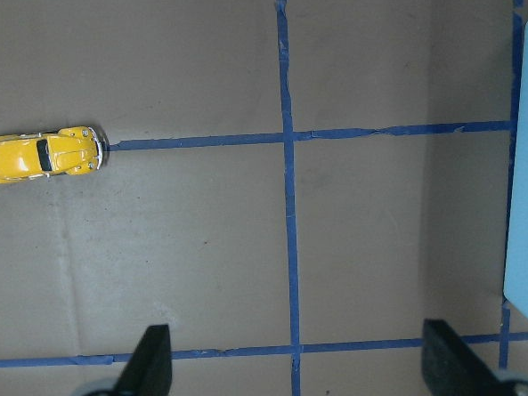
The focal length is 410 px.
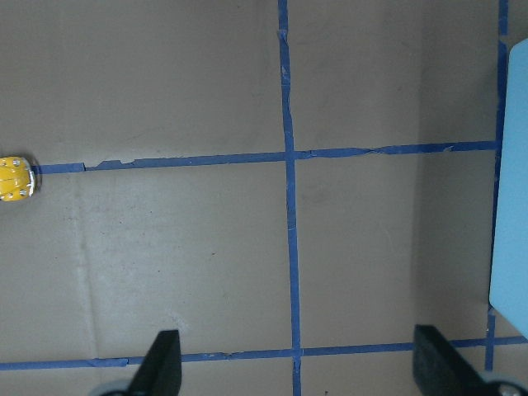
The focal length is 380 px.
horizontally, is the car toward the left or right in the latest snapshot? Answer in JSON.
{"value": "left"}
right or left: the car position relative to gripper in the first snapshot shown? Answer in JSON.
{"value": "left"}
